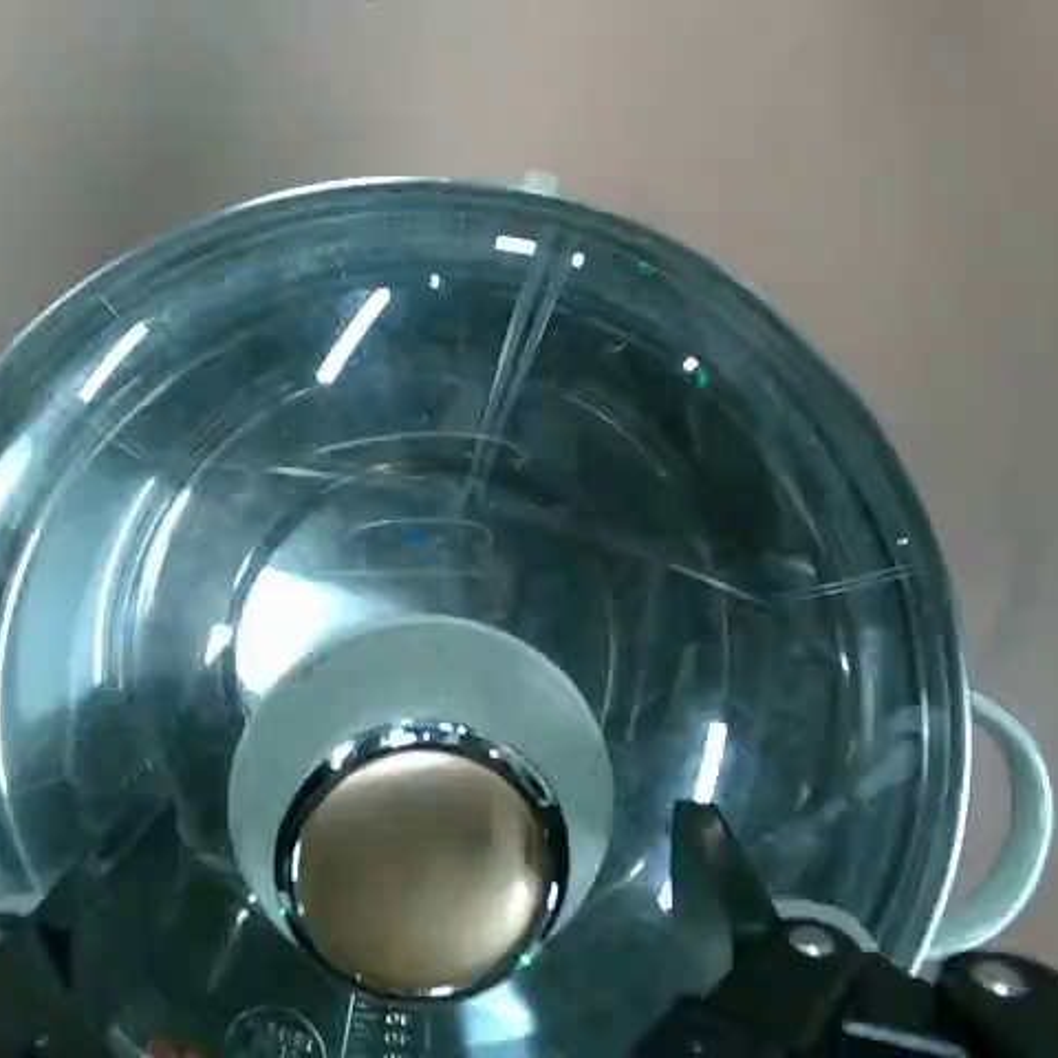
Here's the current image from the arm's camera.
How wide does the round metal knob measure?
38 millimetres
